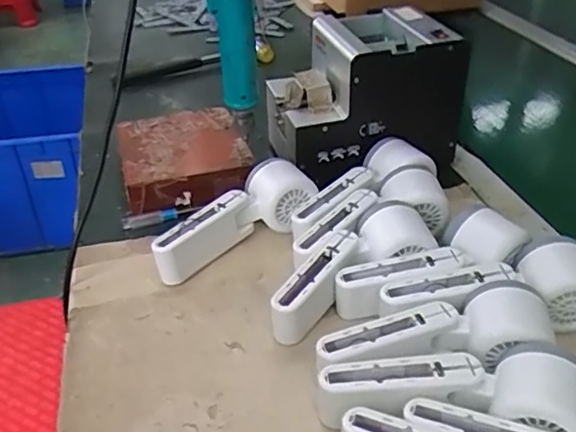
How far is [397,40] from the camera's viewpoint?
603 mm

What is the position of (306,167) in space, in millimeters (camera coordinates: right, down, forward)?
(19, -49, 591)

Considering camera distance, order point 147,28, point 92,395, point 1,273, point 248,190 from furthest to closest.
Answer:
point 1,273, point 147,28, point 248,190, point 92,395

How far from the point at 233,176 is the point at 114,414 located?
261 millimetres

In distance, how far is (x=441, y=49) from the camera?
554 mm

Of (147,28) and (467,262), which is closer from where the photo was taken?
(467,262)

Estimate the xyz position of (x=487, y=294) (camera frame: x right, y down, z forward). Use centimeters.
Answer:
(14.4, 5.7, 41.6)

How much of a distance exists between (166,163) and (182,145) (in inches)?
1.49

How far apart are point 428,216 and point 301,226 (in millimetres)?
116

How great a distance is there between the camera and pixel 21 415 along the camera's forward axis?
71.3cm

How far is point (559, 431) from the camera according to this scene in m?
0.33

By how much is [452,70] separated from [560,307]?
260mm

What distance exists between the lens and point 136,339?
448 millimetres

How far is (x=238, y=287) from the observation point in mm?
493

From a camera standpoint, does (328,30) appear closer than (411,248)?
No

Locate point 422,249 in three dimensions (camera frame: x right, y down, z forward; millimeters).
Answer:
(108, 27, 465)

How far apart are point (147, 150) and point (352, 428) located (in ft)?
1.27

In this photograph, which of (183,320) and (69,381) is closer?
(69,381)

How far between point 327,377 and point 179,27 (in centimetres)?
86.7

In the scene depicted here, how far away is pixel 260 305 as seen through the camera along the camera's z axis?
0.47 m

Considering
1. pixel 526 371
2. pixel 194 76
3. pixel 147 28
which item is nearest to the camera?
pixel 526 371

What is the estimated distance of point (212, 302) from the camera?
47.9 centimetres

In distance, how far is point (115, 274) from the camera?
51.2 cm
